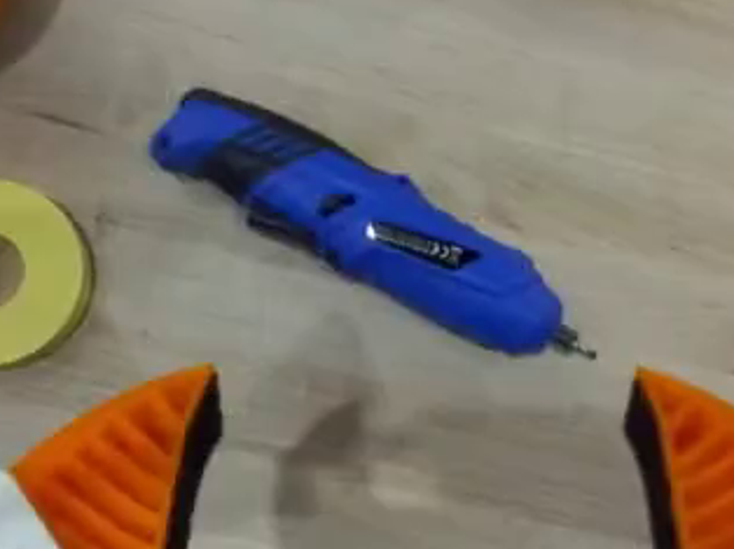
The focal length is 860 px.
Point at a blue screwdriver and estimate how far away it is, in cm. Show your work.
Location: (347, 209)
Edges: (171, 119), (576, 331)
Size in the image = √((576 - 171)² + (331 - 119)²) = 457 px
Real size ≈ 21.5 cm
Depth = focal length × real size / size in the image = 860 × 21.5 / 457 = 40.5 cm
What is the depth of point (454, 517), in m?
0.406
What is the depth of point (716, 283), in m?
0.429
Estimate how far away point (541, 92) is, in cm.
43.7
